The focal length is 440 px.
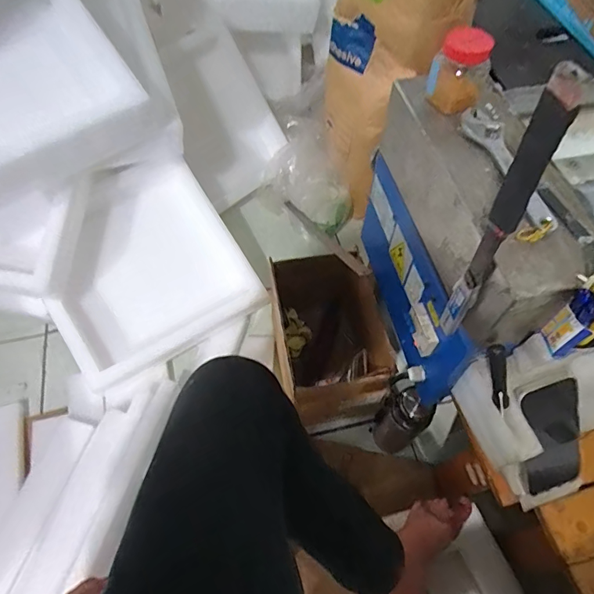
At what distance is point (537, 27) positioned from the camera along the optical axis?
1.19 meters

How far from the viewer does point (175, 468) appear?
534mm

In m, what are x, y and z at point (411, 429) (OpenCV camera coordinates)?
(0.216, 0.249, 0.816)

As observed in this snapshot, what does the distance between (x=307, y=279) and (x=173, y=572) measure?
2.104 feet

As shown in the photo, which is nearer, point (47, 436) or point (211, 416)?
point (211, 416)

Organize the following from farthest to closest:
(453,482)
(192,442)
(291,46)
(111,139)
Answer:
(291,46)
(453,482)
(111,139)
(192,442)

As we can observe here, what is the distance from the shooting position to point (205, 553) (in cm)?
49.7

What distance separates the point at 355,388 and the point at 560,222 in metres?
0.47

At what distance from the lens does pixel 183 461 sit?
539 millimetres

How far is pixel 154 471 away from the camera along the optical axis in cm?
52.5

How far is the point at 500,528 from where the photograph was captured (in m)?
0.85

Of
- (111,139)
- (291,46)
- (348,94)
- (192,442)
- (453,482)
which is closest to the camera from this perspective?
(192,442)

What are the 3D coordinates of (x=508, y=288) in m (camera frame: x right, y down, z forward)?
(0.202, -0.008, 0.419)

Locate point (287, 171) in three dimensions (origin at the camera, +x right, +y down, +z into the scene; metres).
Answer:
(-0.028, -0.364, 1.272)

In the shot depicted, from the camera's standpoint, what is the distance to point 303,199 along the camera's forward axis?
51.02 inches

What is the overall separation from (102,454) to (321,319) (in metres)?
0.57

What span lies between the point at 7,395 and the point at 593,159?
3.940 ft

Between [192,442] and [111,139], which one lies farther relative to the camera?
[111,139]

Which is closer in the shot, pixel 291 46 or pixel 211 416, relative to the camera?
pixel 211 416

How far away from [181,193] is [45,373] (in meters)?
0.54

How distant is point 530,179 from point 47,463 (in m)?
0.98

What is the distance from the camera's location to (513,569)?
2.395 ft

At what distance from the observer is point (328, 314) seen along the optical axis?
1.09m
